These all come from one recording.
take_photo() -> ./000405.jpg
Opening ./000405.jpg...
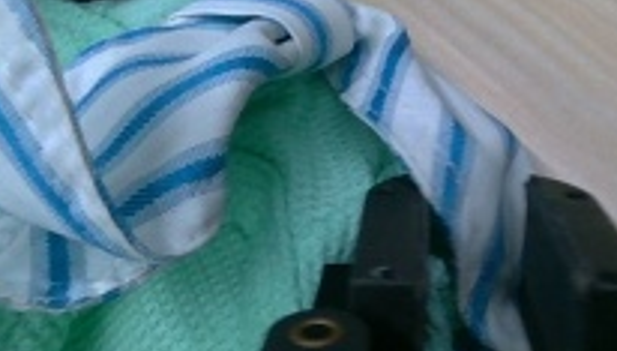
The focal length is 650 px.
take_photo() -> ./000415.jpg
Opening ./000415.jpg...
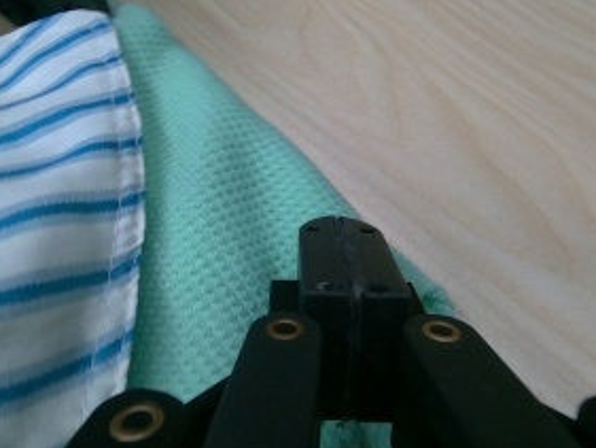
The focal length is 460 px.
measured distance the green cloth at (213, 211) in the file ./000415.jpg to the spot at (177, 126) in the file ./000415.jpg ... 1.1 inches
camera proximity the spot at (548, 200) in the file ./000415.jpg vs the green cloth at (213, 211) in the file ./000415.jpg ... The green cloth at (213, 211) in the file ./000415.jpg
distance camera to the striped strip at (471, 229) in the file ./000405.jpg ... 3.4 inches
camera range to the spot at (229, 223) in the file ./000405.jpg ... 4.1 inches
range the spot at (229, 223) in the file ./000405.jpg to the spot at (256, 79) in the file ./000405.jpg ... 1.0 inches
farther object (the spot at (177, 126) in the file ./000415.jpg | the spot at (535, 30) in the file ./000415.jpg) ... The spot at (535, 30) in the file ./000415.jpg
